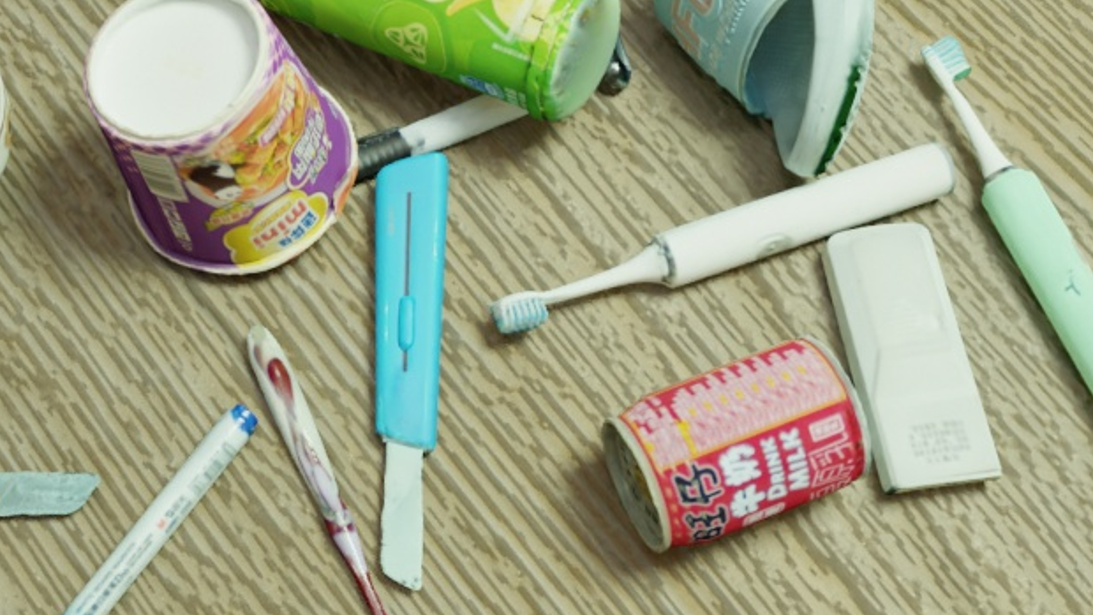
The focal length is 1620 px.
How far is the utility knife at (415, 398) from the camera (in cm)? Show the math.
Edges: (410, 156), (410, 590)
Physical size parallel to the image plane ≈ 19.3 cm
Size in pixels = 590 − 156 = 434 px
Depth = focal length × physical size / size in pixels = 1620 × 19.3 / 434 = 72.0 cm
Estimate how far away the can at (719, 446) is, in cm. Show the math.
Edges: (617, 492), (855, 400)
Physical size parallel to the image plane ≈ 10.6 cm
Size in pixels = √((855 − 617)² + (492 − 400)²) = 255 px
Depth = focal length × physical size / size in pixels = 1620 × 10.6 / 255 = 67.3 cm
